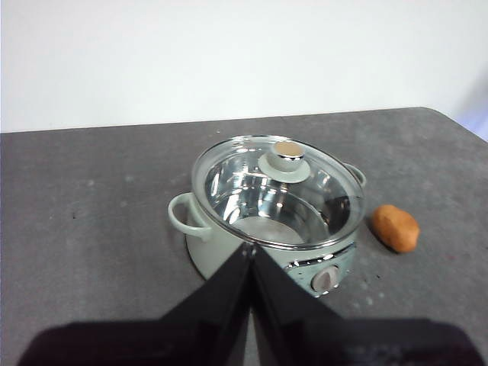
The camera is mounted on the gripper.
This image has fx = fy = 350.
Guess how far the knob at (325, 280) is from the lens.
The camera is 419 mm from the knob at (325, 280).
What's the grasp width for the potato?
Probably around 84 mm.
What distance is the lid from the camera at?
Looks like 575 mm.
